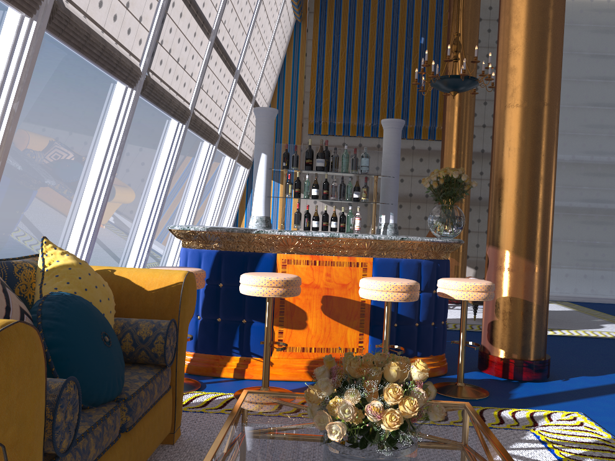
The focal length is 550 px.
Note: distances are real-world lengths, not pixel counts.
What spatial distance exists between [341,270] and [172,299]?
1581mm

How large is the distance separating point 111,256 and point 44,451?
2504 centimetres

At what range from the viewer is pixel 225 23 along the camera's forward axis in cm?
643

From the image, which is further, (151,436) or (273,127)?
(273,127)

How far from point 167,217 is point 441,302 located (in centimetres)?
2430

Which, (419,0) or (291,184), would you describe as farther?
(419,0)

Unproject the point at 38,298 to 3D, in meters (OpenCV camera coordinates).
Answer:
(-1.03, 0.26, 2.14)

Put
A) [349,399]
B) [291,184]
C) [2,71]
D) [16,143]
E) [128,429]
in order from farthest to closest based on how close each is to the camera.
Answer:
[16,143] > [291,184] > [2,71] > [128,429] > [349,399]

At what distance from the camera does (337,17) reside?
10386mm

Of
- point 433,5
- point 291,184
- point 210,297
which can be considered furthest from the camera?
point 433,5

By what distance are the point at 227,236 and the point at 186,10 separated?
251cm

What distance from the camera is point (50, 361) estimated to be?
1.79 m

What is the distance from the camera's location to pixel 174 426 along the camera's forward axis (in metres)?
2.67

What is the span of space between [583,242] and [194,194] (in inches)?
284

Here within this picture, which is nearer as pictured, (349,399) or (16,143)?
(349,399)

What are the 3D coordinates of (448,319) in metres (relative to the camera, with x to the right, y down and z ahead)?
(1.81, 1.14, 7.01)

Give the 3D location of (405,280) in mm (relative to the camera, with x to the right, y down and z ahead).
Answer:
(628, 321, 3514)

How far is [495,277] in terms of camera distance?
4274 millimetres

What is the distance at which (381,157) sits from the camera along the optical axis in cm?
538

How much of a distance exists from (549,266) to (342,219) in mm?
1868

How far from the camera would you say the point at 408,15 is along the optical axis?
1032cm

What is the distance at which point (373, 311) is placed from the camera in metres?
4.00

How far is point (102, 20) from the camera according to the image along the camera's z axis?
3.77 m
